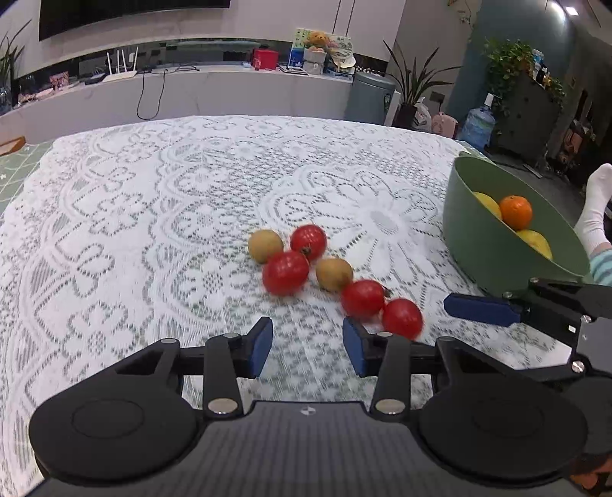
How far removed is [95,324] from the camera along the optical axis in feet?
0.505

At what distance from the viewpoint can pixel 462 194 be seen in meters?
0.223

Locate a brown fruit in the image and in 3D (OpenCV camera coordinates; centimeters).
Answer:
[334,273], at (1.9, 1.3, 20.1)

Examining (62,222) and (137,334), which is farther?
(62,222)

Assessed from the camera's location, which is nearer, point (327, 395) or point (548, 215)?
point (327, 395)

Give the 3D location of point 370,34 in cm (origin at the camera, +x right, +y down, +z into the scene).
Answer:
(44.4, -155.6, 153.2)

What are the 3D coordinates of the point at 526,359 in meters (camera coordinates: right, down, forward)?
(0.203, 0.097, 0.194)

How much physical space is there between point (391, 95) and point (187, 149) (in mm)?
1523

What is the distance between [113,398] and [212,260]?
16.9cm

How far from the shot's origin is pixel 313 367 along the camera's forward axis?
17.1 cm

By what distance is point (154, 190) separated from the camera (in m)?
0.268

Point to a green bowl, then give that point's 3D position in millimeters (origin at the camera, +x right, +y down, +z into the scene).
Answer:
(486, 252), at (154, -2, 212)

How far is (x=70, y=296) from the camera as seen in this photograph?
0.529 feet

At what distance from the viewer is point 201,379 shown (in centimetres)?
14.5

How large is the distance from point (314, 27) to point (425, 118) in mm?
1086

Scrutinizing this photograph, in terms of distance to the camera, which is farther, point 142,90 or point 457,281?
point 142,90

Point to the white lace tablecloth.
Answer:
[153,214]

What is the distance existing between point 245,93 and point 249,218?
148.4 centimetres

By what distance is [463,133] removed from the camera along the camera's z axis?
7.002ft

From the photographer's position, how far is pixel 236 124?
0.429 metres
